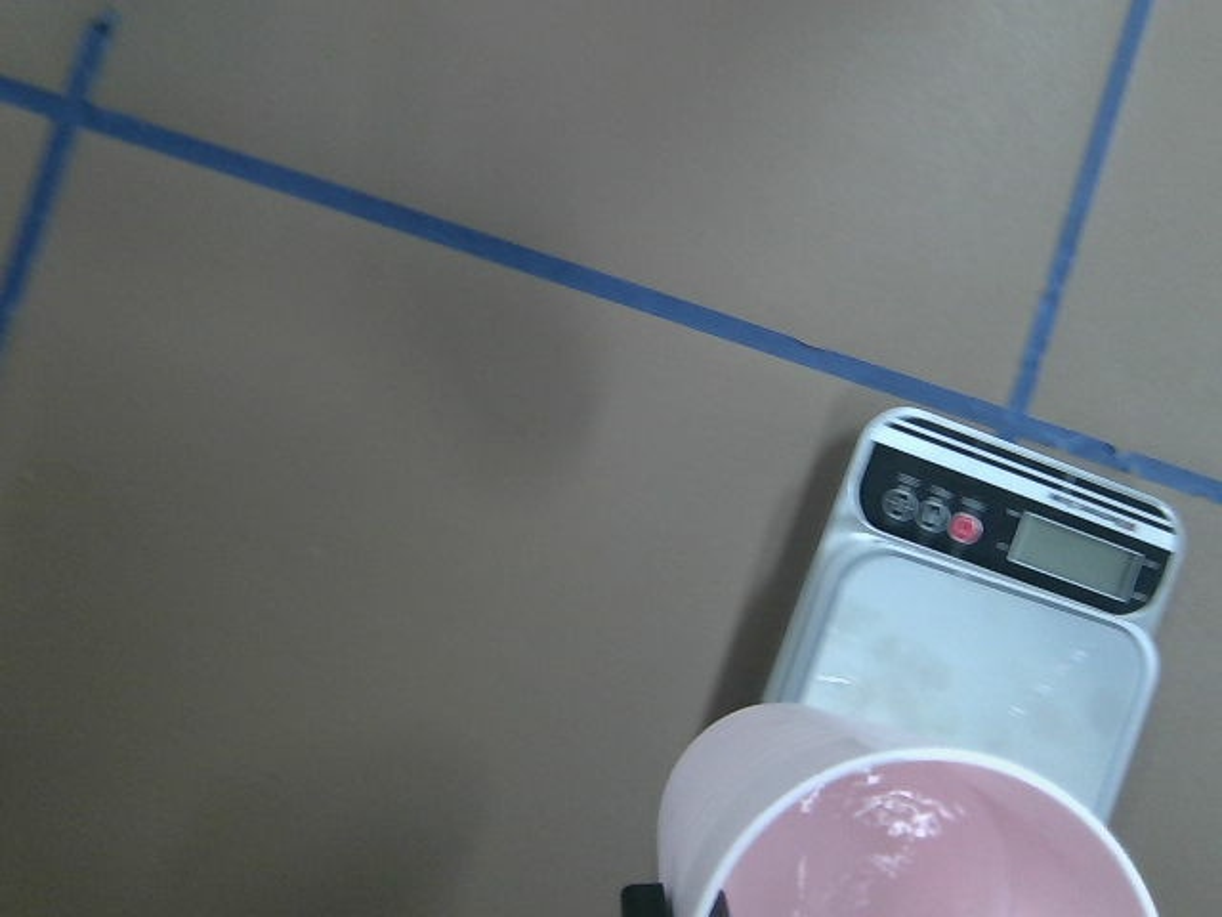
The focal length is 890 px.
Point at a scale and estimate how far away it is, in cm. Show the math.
Position in the image: (982, 606)
Endpoints: (819, 546), (1156, 665)
Apparent size = sqrt((1156 - 819)^2 + (665 - 546)^2) = 357 px
Physical size: about 14.5 cm
Depth = focal length * physical size / apparent size = 890 * 14.5 / 357 = 36.1 cm
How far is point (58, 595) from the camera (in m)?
0.347
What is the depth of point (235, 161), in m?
0.345
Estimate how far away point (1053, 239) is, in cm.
37.8
